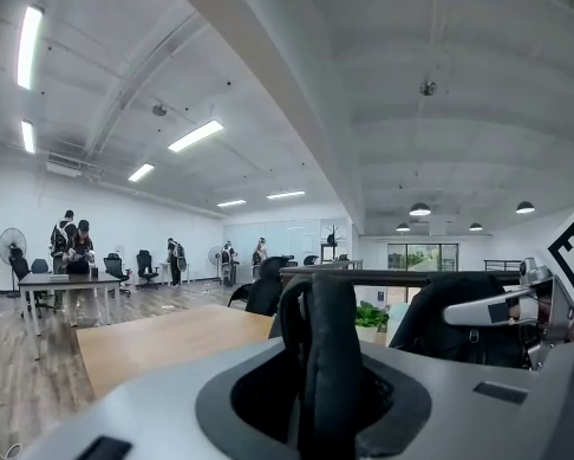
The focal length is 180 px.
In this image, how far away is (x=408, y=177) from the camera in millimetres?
4754

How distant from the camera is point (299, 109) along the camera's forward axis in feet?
4.089

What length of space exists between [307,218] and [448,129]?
4.669 m

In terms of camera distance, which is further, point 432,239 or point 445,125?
point 432,239

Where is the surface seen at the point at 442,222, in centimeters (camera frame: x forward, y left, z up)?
(524.8, -581.8, 40.9)

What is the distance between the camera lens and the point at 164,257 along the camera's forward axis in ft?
17.392

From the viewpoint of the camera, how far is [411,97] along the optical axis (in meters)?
2.298

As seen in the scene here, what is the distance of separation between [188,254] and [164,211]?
1675mm

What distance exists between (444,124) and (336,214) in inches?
157.33

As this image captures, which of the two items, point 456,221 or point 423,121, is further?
point 456,221

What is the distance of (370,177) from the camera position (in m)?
5.181

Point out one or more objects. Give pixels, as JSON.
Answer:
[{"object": "black strap", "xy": [328, 383]}]

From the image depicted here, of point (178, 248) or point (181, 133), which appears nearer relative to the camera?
point (181, 133)

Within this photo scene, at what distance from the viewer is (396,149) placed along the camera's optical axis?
372.1 cm

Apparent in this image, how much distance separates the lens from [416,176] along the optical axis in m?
4.608

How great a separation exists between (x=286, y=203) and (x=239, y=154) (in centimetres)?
247.3

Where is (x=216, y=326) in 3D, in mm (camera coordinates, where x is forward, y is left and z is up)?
(752, 342, -444)

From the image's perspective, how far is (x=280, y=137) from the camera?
387.5cm
